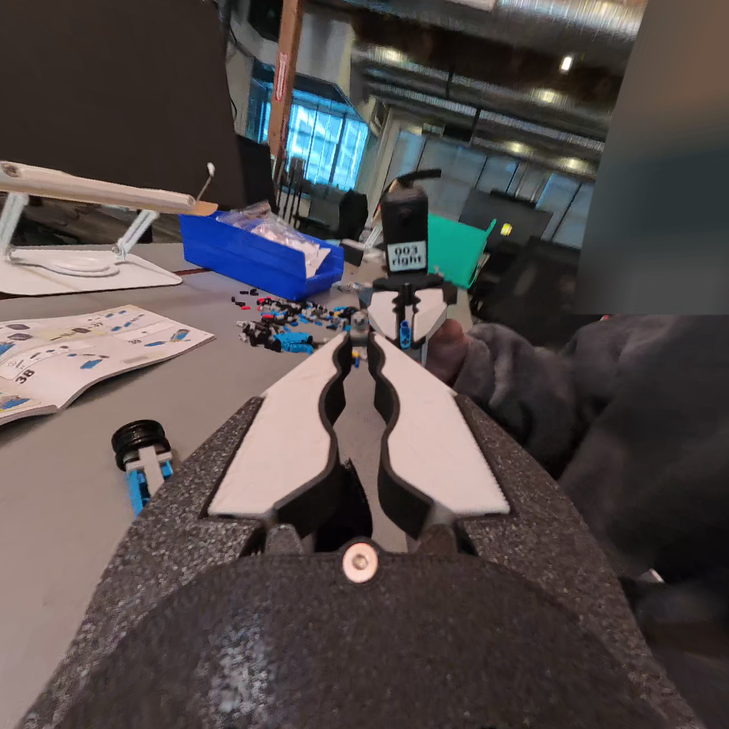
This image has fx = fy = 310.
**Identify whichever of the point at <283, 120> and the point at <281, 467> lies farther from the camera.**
the point at <283, 120>

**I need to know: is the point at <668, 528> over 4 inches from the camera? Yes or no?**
yes

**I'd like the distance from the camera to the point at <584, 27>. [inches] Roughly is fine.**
98 inches

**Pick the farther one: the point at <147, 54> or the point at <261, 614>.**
the point at <147, 54>

